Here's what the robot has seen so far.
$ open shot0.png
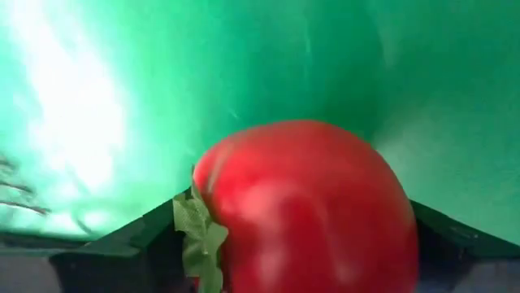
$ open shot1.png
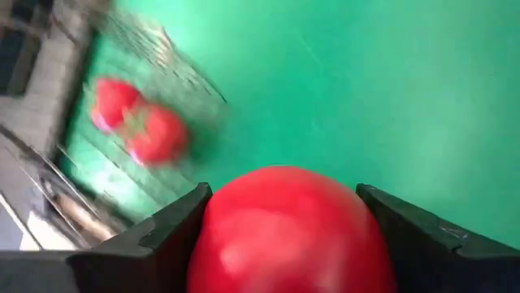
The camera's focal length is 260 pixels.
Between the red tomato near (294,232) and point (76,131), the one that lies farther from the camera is point (76,131).
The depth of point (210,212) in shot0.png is 3 inches.
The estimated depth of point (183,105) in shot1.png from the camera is 13 inches.
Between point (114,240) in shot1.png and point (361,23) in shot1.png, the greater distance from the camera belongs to point (361,23) in shot1.png.
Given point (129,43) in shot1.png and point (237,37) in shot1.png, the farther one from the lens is point (129,43) in shot1.png.
